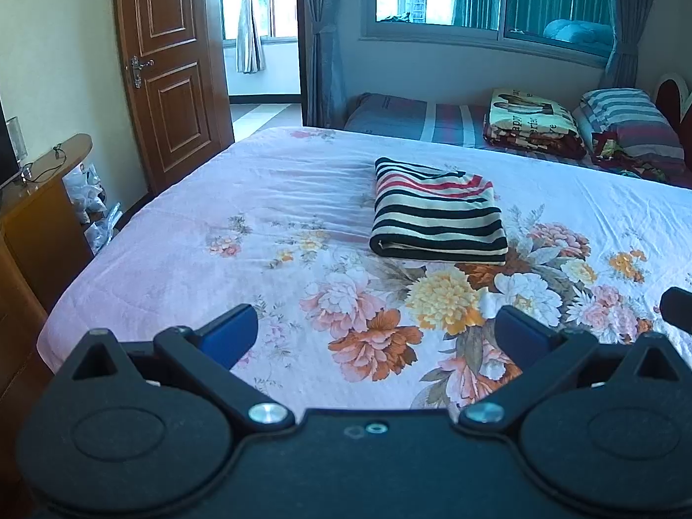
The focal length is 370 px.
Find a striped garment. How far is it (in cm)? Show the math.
Pixel: (437, 216)
Edges: (374, 206), (501, 216)
Apparent span = √((501 - 374)² + (216 - 206)²) = 127 px
True span ≈ 21.2 cm
Distance = focal length × true span / apparent span = 370 × 21.2 / 127 = 61.8 cm
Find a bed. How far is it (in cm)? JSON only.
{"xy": [190, 241], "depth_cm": 57.1}
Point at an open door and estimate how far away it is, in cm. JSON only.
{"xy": [170, 48], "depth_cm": 192.3}
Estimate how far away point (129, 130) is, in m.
1.88
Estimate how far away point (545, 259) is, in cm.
57.4
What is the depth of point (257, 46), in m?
3.63
